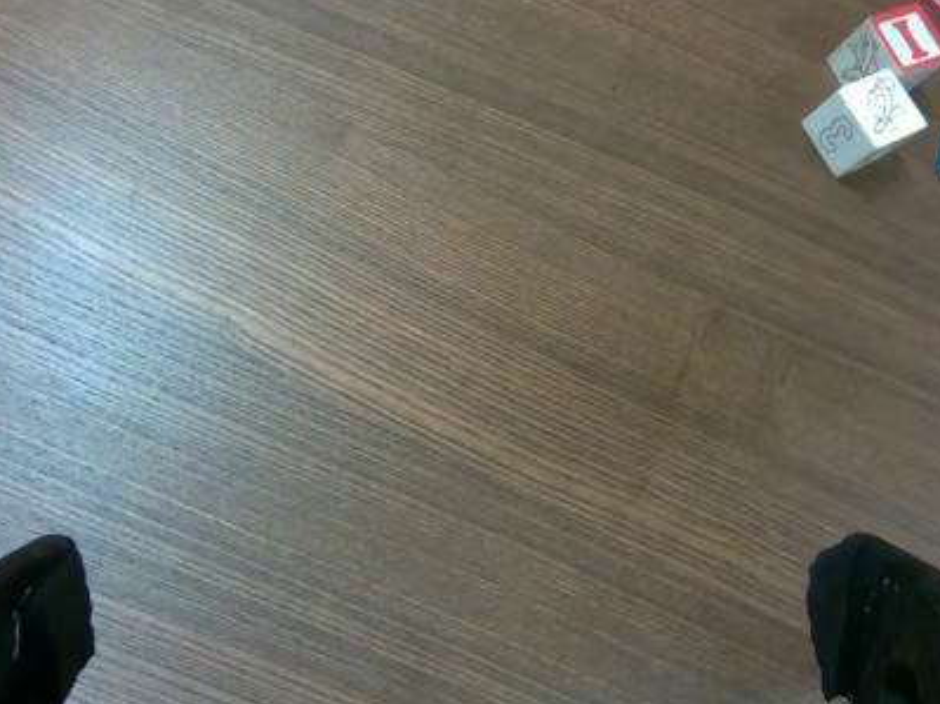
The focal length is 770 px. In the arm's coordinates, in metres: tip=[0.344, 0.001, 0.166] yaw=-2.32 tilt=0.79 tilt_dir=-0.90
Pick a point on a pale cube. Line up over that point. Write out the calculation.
Pale cube: pixel (863, 123)
Where the gripper would land: (380, 564)
Error right in the image ≈ 0.189 m
Error up in the image ≈ 0.173 m
Image right, in the arm's axes = (cos(yaw), sin(yaw)) = (cos(-2.32), sin(-2.32)) = (-0.681, -0.732)
Image up, in the arm's axes = (-sin(yaw), cos(yaw)) = (0.732, -0.681)
Move = error right × image right + error up × image up = 0.189 × (-0.681, -0.732) + 0.173 × (0.732, -0.681) = (-0.002, -0.256) m
New position = tip + move = (0.344, 0.001) + (-0.002, -0.256) = (0.342, -0.255) m
Distance to move = √((-0.002)² + (-0.256)²) = 0.256 m
Lined up before moving (within 0.02 m)? 0.256 ≥ 0.02, so no
